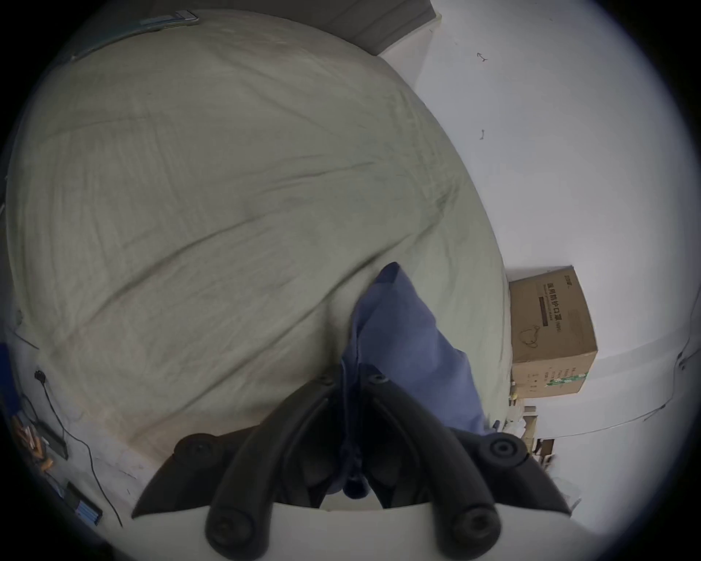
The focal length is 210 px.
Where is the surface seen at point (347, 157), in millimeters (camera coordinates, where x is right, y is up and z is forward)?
(-3, 111, 165)

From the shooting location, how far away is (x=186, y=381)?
0.060m

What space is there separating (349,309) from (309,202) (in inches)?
2.90

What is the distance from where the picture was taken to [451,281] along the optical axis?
27.0 centimetres

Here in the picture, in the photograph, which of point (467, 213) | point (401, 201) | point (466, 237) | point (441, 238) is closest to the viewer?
point (401, 201)

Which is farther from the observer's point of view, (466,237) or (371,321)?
(466,237)

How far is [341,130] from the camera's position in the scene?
0.171m

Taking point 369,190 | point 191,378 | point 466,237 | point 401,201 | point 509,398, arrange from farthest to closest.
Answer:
1. point 509,398
2. point 466,237
3. point 401,201
4. point 369,190
5. point 191,378

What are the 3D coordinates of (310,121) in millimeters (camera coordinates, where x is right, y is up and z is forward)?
(-35, 140, 144)

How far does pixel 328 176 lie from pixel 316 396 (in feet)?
0.467

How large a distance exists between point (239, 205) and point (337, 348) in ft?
0.315

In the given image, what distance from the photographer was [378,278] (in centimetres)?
15.4

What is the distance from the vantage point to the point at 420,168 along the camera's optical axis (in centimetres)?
29.2

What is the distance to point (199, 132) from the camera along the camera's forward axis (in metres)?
0.078

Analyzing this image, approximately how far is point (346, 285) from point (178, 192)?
0.360ft

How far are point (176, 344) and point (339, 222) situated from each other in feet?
0.394

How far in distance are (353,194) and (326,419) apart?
6.06 inches

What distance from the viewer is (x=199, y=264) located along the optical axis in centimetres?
7.5

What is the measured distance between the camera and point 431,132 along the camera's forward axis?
1.573 ft

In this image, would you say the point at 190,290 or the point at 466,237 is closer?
the point at 190,290

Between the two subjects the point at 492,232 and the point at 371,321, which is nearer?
the point at 371,321

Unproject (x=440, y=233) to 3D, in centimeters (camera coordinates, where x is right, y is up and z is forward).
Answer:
(13.1, 7.0, 28.0)

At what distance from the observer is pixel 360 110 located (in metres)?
0.212
